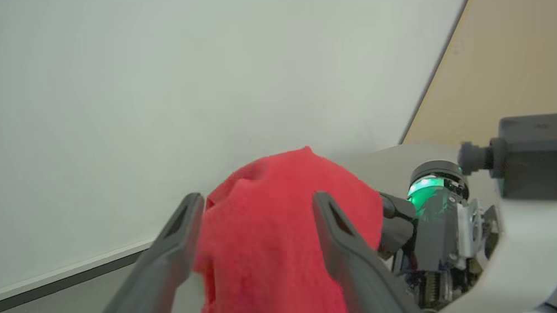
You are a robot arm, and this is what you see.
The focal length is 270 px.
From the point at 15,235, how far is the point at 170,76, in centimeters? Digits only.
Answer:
46.9
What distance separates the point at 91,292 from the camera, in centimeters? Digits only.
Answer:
63.4
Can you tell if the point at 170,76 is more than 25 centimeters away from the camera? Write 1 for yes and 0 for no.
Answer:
1
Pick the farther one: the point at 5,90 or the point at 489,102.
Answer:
point at 489,102
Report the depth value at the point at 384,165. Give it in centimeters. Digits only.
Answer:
85.3
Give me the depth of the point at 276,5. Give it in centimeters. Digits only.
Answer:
71.4
